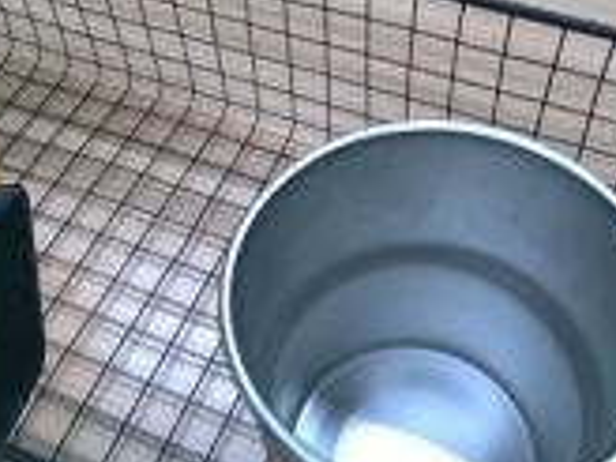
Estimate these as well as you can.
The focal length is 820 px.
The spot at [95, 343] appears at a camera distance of 0.24 m.
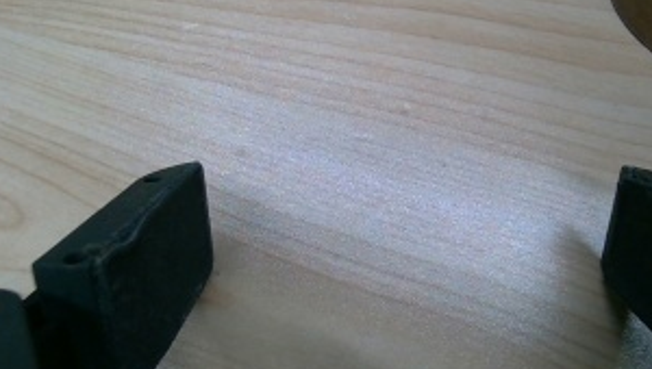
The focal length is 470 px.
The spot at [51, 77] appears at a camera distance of 0.13 m.
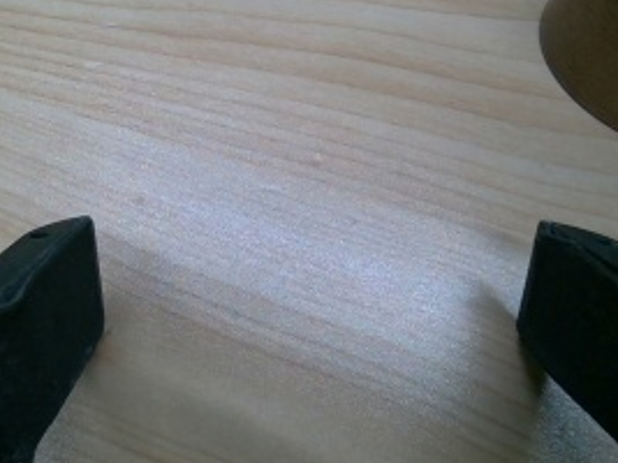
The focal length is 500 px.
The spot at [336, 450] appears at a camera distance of 0.09 m.
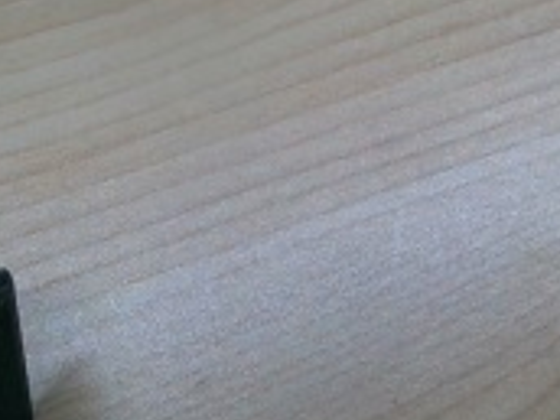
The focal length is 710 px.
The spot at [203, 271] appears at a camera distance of 0.11 m.
